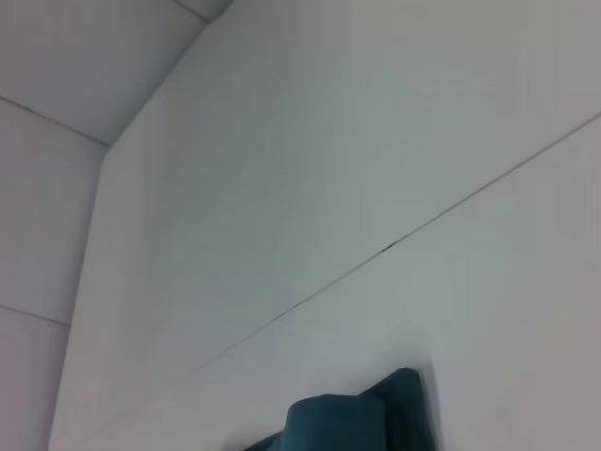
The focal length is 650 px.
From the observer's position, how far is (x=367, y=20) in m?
0.639

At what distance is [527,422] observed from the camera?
0.345 m

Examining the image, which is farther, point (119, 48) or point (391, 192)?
point (119, 48)

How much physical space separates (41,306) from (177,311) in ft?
1.383

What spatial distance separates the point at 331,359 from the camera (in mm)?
495

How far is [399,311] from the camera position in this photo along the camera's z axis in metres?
0.453

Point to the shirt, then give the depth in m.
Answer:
(321, 449), 0.379 m

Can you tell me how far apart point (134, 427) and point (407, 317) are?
426 mm

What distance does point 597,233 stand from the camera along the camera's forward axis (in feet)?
1.157

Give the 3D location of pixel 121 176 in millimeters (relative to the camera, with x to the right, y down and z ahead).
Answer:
(-314, -86, 1144)

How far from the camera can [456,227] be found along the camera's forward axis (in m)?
0.438

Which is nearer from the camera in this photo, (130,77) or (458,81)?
(458,81)

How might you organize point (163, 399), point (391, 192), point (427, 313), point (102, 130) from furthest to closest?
point (102, 130), point (163, 399), point (391, 192), point (427, 313)

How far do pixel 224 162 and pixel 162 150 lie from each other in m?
0.249

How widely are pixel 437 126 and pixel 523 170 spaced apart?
0.326ft

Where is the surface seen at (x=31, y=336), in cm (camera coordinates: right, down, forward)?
(-42.8, 17.7, 103.7)

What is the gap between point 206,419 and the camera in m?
0.614

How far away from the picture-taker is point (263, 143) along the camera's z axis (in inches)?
28.75
